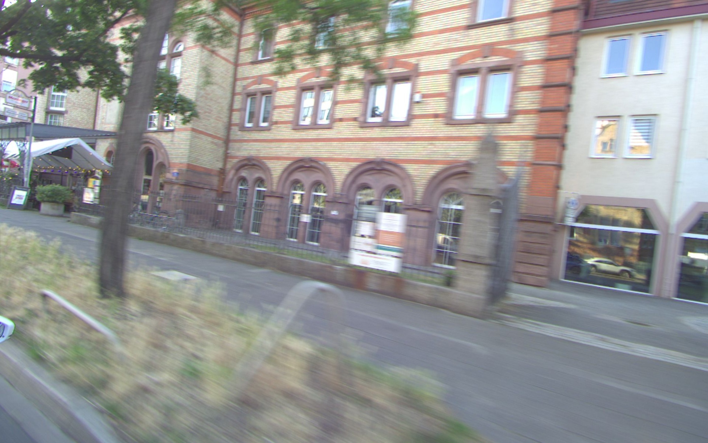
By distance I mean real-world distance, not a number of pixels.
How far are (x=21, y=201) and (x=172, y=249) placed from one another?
470 inches

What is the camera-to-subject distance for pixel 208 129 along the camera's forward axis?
56.5 feet

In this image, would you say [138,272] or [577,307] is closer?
[138,272]

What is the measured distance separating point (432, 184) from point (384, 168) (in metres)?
2.03

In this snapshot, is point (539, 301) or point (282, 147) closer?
point (539, 301)

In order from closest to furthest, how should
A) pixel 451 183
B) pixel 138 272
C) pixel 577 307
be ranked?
pixel 138 272, pixel 577 307, pixel 451 183

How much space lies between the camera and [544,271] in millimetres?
10559

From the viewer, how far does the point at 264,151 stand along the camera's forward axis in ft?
55.3

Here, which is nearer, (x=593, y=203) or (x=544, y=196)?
(x=544, y=196)

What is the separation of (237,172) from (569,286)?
49.1 feet

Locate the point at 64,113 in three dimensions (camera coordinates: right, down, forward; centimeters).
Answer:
(-1986, -776, 2480)

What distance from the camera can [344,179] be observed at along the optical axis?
1446 centimetres

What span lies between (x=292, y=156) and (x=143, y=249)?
8.23 meters

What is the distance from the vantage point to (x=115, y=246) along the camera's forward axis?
13.7ft

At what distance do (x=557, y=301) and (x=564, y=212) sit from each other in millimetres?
7355

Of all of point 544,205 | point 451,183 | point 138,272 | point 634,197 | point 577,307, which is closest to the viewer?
point 138,272

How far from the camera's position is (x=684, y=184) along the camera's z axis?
42.6 ft

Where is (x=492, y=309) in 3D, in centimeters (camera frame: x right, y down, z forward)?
(250, 136, 662)

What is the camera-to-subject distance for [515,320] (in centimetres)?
597

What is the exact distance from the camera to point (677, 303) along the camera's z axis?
1166 centimetres

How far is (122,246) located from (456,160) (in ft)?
34.1

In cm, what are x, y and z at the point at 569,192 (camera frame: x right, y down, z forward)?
(834, -145, 1416)

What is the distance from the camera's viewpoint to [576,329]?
5.83 meters
